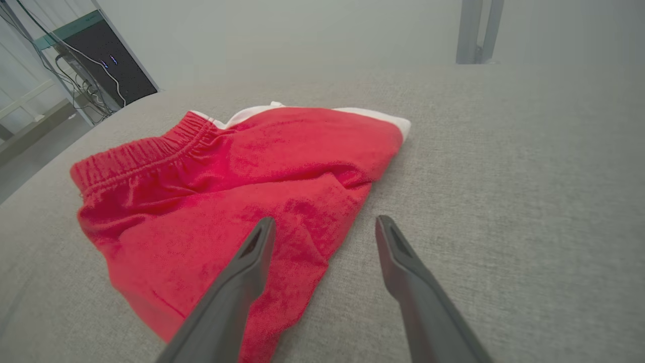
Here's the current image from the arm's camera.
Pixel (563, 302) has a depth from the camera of 3.9 in.
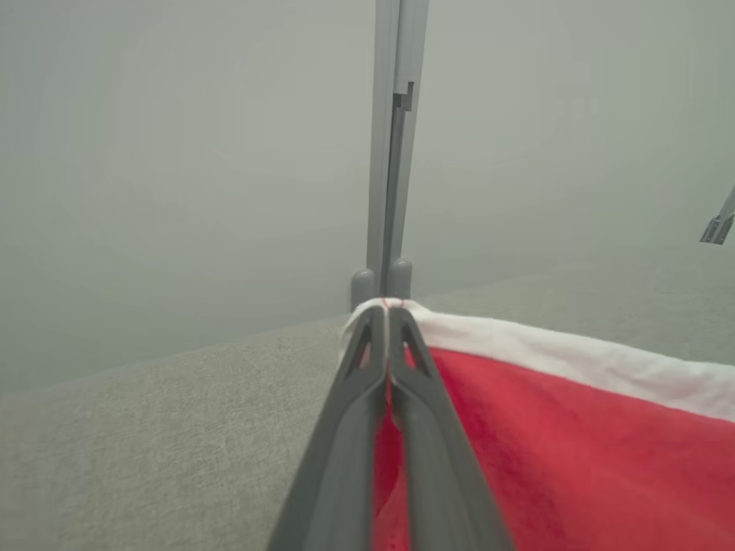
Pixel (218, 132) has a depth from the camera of 17.0 in.
